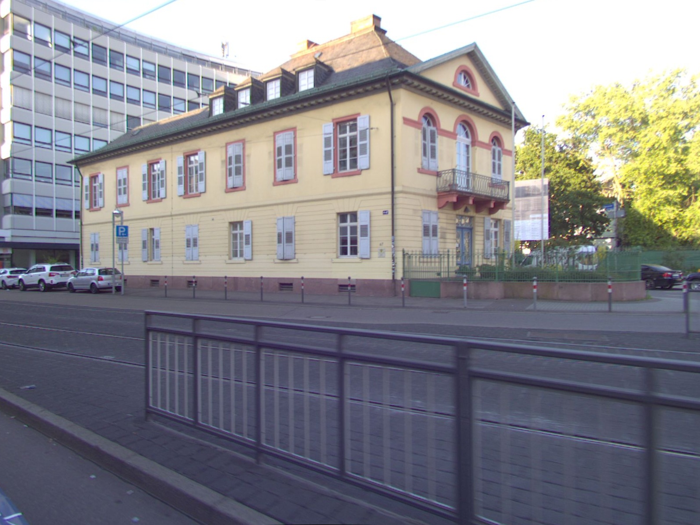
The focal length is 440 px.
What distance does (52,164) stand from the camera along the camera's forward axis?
134 feet

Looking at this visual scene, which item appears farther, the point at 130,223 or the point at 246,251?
the point at 130,223

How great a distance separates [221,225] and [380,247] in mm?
9779

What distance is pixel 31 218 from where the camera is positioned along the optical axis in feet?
129

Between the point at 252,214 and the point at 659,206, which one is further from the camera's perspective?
the point at 659,206

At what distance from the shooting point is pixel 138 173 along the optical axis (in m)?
27.5

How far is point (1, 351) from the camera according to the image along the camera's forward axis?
22.3 feet

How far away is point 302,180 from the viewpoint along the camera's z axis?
67.9 ft

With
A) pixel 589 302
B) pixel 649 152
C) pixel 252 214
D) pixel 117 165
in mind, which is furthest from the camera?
pixel 649 152

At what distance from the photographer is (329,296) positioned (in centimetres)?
1923

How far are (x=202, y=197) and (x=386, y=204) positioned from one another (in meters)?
11.5

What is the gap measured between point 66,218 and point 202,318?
39.9 metres

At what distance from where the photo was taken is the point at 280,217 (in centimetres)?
2148

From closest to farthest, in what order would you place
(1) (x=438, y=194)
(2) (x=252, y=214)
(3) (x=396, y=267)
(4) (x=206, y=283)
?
(3) (x=396, y=267), (1) (x=438, y=194), (2) (x=252, y=214), (4) (x=206, y=283)

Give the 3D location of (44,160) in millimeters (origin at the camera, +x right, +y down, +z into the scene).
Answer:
(-29307, -9499, 40112)

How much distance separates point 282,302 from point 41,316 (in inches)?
320

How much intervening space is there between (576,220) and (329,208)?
37.8 meters

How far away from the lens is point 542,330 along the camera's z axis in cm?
881

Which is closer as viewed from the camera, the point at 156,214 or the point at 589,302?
the point at 589,302

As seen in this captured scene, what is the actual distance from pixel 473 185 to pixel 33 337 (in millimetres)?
19116

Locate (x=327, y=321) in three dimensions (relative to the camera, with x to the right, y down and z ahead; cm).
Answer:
(-56, 141, 1075)

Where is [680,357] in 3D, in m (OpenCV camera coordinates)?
(4.62, 1.29, 6.43)

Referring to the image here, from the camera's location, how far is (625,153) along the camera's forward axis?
4982 cm
